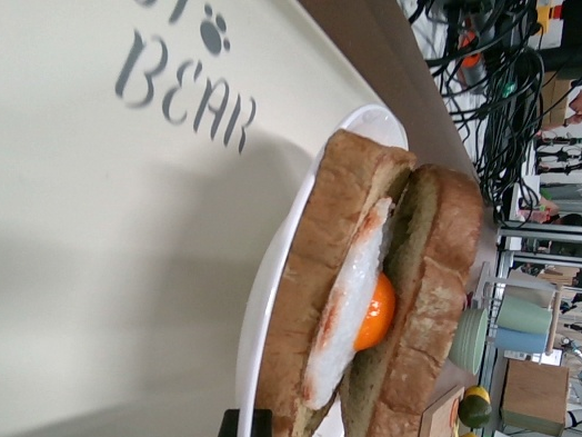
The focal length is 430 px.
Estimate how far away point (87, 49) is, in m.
0.141
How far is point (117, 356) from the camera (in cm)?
16.7
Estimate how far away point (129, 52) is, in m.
0.154
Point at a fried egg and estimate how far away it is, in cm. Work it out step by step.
Location: (360, 317)
Edge pixels: (321, 406), (389, 232)
Size in the image = sqrt((389 - 321)**2 + (406 - 232)**2) = 187 px
True size ~ 7.3 cm
Distance from the camera = focal length * true size / size in the image = 430 * 7.3 / 187 = 16.8 cm
